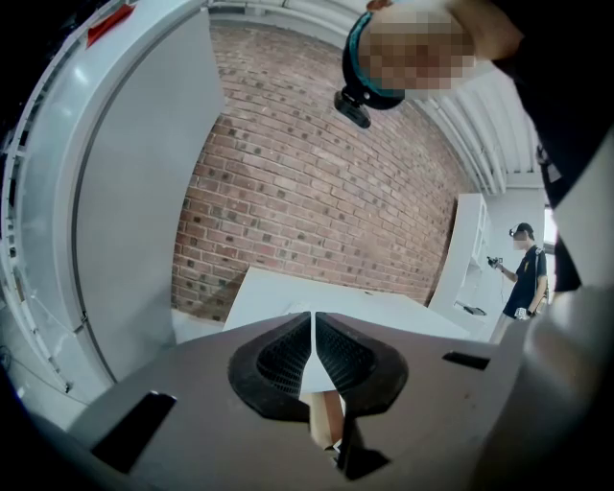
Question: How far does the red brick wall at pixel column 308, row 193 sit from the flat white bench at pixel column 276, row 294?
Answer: 513 millimetres.

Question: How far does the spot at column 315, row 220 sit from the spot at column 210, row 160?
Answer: 609 millimetres.

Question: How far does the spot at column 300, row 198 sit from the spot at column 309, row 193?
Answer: 53 millimetres.

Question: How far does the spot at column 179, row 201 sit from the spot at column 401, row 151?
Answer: 1372 millimetres.

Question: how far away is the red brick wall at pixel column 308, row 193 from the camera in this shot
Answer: 726 millimetres.

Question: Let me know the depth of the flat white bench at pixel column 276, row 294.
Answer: 515 millimetres.

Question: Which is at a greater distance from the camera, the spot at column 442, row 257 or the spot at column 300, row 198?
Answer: The spot at column 442, row 257.

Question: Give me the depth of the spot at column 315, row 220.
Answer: 762 millimetres.

